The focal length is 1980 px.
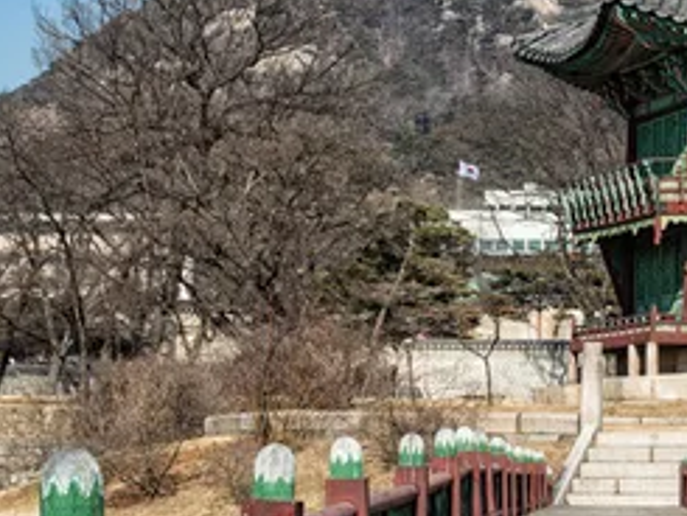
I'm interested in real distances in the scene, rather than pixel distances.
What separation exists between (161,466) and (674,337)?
43.7ft

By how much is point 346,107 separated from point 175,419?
20818mm

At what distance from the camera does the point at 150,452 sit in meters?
31.3

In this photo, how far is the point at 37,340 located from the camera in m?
71.9

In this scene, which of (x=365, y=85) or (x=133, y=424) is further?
(x=365, y=85)

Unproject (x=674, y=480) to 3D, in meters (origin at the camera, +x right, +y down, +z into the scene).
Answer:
(4.91, 3.32, 29.29)

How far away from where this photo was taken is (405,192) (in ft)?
207

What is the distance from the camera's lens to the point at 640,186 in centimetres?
4082

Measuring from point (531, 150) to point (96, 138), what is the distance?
15.6 meters

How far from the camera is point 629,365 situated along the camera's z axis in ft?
136

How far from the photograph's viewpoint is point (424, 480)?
14.6m

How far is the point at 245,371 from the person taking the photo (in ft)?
113

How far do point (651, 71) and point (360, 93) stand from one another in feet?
44.9

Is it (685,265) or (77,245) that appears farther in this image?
(77,245)

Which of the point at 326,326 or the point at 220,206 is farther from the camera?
the point at 220,206

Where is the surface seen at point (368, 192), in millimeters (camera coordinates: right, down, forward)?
(684, -1783, 53693)

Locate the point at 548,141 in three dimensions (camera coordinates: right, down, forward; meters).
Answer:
(6.29, -3.58, 60.69)

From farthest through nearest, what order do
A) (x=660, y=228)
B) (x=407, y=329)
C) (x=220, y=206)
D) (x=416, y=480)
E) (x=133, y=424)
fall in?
1. (x=407, y=329)
2. (x=220, y=206)
3. (x=660, y=228)
4. (x=133, y=424)
5. (x=416, y=480)

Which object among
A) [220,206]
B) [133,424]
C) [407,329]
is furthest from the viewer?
[407,329]

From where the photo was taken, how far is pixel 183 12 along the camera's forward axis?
5283cm

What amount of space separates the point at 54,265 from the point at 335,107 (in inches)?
481

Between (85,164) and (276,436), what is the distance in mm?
23778

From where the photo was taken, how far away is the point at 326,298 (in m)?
55.7
